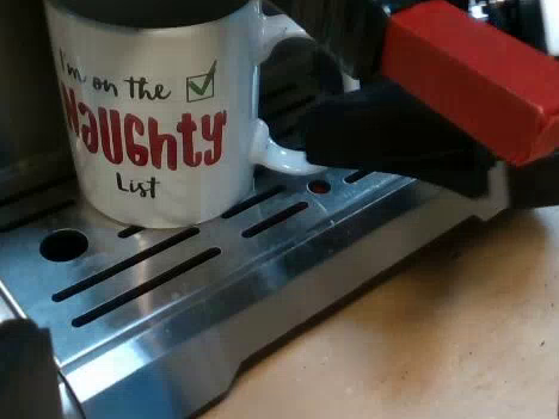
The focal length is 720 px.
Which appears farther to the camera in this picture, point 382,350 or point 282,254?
point 382,350

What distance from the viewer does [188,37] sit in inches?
9.95

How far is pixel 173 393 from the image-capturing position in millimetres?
281

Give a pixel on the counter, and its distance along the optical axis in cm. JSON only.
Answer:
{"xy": [442, 344], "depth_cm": 34.3}

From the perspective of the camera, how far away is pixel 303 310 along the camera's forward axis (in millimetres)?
317

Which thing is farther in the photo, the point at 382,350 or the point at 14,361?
the point at 382,350

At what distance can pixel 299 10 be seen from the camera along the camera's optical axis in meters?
0.191

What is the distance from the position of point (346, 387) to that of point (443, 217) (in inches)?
3.87

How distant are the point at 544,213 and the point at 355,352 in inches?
6.16

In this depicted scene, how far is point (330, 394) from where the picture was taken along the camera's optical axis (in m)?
0.320

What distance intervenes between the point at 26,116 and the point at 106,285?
91 mm

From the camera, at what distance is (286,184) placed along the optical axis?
33.8cm

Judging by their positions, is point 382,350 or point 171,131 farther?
point 382,350

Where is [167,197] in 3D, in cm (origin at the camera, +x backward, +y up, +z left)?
(-30.0, 0.5, 4.6)

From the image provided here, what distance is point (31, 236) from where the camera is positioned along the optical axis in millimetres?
303

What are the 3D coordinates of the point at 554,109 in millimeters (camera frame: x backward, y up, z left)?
(-147, 20, -56)

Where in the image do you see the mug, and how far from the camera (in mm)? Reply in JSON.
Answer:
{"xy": [149, 94], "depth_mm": 265}

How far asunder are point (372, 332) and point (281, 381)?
0.052 metres

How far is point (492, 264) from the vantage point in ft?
1.262
